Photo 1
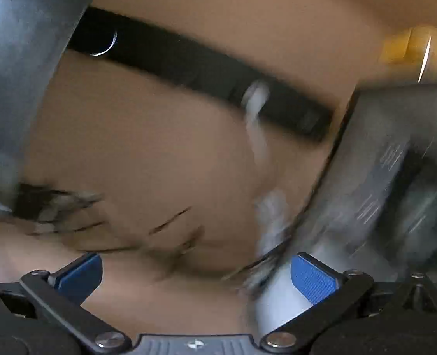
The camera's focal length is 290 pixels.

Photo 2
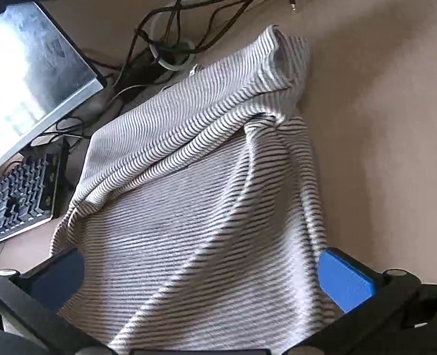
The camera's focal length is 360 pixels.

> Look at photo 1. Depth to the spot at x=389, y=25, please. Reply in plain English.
That's 0.420 metres.
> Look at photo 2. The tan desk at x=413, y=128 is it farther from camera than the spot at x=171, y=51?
Nope.
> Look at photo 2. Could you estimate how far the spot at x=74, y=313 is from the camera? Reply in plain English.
It's about 0.292 metres away.
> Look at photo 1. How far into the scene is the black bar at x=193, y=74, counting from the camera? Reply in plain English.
The black bar at x=193, y=74 sits about 0.437 metres away.
